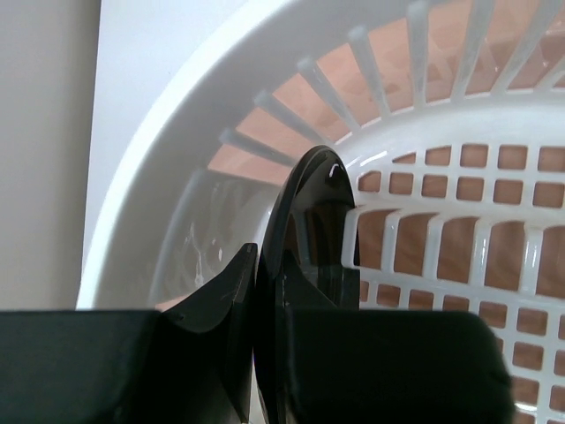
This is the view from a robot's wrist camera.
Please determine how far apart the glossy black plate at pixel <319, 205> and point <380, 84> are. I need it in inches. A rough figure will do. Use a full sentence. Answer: From the glossy black plate at pixel <319, 205> to point <380, 84> it is 3 in.
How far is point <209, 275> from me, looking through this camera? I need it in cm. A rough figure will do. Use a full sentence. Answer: From the lens, point <209, 275> is about 20 cm away.
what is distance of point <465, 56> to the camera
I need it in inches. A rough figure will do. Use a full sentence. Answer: Along the camera's viewing axis, point <465, 56> is 6 in out.
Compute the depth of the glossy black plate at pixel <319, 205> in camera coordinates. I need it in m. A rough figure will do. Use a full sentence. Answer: The glossy black plate at pixel <319, 205> sits 0.18 m from the camera.
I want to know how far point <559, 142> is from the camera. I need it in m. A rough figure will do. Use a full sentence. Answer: Measured from the camera, point <559, 142> is 0.21 m away.
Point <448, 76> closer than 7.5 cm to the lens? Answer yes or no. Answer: No.
